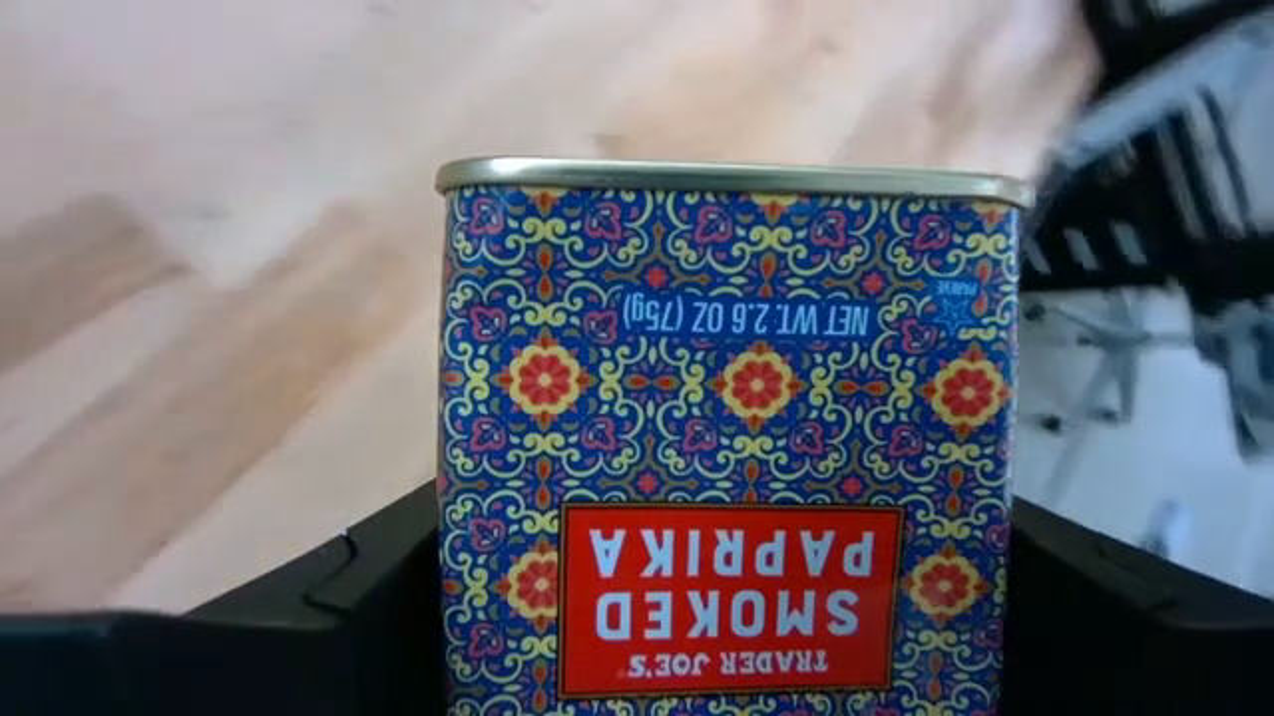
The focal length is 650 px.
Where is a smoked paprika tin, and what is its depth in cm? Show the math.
Position in the image: (731, 327)
Edge pixels: (440, 436), (1010, 436)
Span in pixels = 1010 − 440 = 570 px
True span ≈ 6.1 cm
Distance from the camera = focal length × true span / span in pixels = 650 × 6.1 / 570 = 7.0 cm
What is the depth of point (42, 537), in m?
0.177
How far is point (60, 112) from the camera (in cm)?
17.8
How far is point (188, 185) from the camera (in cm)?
19.4
